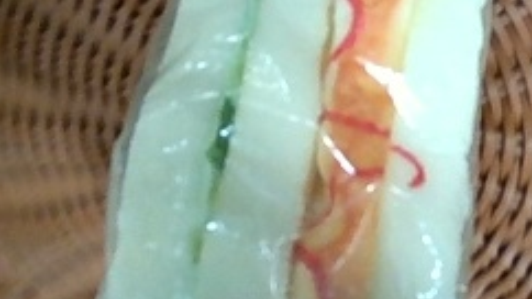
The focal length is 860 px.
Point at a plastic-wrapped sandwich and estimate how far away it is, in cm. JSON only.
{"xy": [293, 170], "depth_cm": 12.1}
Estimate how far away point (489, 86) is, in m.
0.22
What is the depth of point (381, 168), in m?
0.12
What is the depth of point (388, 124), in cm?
12.7
